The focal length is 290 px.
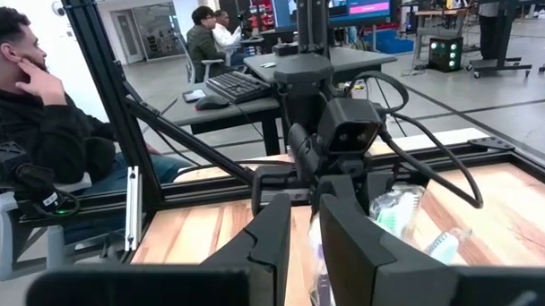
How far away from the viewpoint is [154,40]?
496.4 cm

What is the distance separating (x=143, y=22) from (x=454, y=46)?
191.54 inches

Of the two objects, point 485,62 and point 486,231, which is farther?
point 485,62

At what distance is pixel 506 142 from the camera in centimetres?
60.4

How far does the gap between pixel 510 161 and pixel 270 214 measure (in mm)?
681

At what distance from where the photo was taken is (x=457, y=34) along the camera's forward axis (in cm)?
417.1

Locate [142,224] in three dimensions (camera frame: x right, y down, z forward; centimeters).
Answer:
(-24.7, 13.6, 55.3)

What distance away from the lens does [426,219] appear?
464mm

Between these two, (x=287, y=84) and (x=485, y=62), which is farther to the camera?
(x=485, y=62)

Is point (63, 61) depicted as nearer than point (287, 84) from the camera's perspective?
No

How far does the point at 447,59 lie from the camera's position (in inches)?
167.13

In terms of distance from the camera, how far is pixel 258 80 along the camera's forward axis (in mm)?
1098

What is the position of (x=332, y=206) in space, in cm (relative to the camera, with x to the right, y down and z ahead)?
(1.9, 1.7, 9.1)

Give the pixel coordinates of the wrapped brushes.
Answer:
(398, 213)

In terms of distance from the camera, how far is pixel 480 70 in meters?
3.921

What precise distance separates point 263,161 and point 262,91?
1.195 ft

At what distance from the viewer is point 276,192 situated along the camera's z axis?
27.1 centimetres

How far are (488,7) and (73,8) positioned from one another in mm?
4779
